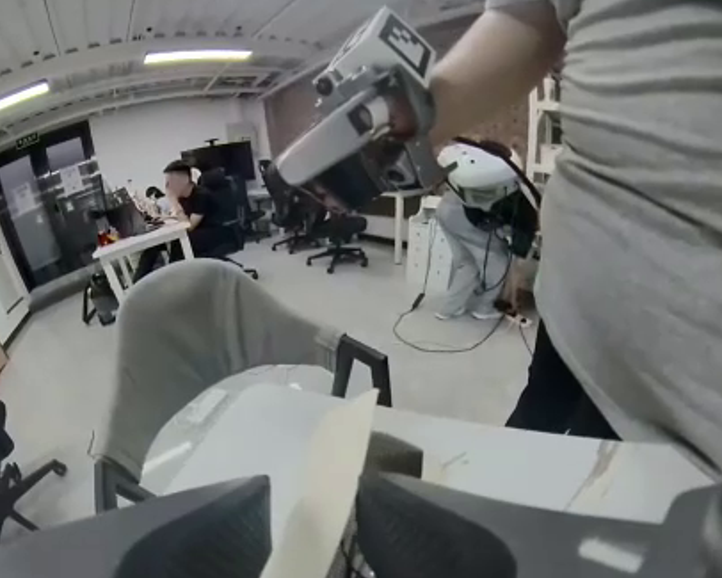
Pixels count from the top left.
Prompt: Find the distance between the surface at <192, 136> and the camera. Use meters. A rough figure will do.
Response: Roughly 3.92 meters.

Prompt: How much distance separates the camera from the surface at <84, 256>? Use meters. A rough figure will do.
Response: That's 3.11 meters.

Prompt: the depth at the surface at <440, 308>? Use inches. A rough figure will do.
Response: Its depth is about 80 inches.

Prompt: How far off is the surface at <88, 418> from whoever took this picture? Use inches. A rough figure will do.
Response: Looks like 35 inches.

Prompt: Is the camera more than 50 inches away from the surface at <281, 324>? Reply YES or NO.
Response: NO

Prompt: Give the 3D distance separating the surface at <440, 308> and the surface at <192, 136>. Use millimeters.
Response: Roughly 4836 millimeters.

